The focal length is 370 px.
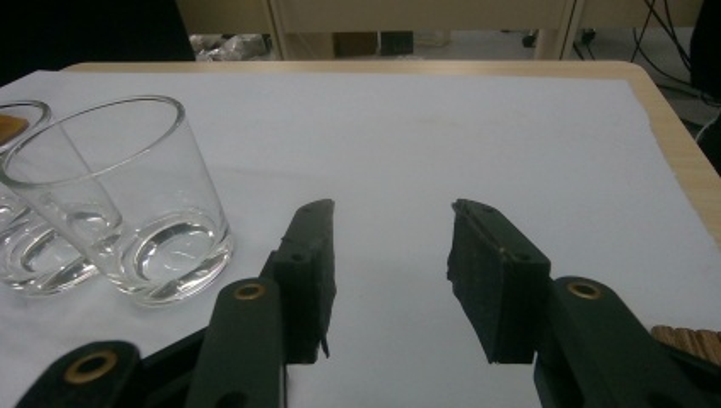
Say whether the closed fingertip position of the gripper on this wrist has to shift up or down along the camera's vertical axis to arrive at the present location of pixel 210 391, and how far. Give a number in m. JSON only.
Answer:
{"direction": "down", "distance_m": 0.018}

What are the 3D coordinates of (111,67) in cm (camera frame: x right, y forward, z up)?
(-38.2, 56.3, 21.2)

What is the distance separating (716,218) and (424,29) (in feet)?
4.885

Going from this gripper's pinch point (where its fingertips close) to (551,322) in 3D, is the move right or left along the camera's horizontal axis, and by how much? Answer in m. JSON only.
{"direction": "right", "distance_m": 0.027}

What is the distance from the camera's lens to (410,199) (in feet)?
0.762

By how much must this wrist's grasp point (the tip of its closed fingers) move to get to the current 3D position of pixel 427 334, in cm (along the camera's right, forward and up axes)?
(2.1, 5.2, -5.1)

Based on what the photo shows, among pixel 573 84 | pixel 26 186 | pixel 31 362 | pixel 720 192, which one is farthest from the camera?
pixel 573 84

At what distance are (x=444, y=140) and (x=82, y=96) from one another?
0.421 meters

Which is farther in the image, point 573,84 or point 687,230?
point 573,84

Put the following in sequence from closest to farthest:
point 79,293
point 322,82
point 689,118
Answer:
point 79,293 < point 322,82 < point 689,118

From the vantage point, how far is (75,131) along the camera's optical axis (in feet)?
0.592

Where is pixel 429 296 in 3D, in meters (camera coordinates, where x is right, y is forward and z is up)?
(0.033, 0.179, -0.044)

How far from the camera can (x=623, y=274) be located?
0.583 ft

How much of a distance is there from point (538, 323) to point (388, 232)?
141mm

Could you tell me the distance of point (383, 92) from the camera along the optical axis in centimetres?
34.4

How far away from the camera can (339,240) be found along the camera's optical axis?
8.38 inches

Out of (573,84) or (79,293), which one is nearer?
(79,293)

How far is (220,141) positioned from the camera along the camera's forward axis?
31.0cm

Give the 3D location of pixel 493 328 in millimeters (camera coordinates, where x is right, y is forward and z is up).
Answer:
(28, 77, -26)

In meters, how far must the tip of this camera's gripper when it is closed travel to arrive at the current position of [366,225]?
0.108

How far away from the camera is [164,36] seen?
137.6cm

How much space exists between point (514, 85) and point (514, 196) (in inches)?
5.91

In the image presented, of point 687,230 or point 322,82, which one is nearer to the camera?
point 687,230

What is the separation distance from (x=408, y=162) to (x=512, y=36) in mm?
2419

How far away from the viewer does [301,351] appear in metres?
0.079

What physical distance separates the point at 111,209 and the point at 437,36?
2453 millimetres

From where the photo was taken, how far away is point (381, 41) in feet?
7.273
